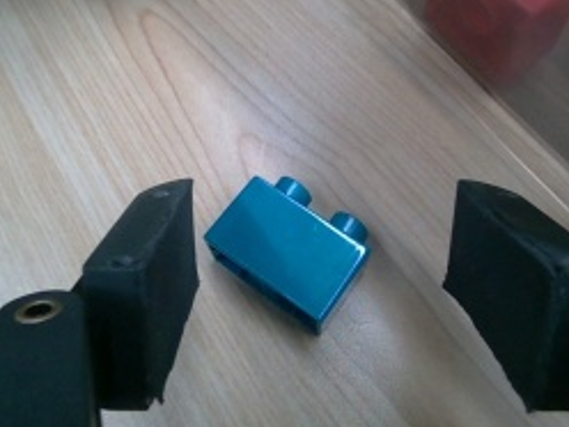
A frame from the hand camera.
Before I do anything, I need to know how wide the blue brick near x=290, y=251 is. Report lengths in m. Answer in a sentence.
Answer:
It's about 0.020 meters across.
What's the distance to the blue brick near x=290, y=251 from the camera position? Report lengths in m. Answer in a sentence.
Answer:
It's about 0.106 meters away.
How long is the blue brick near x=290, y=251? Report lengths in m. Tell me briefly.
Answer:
About 0.031 meters.
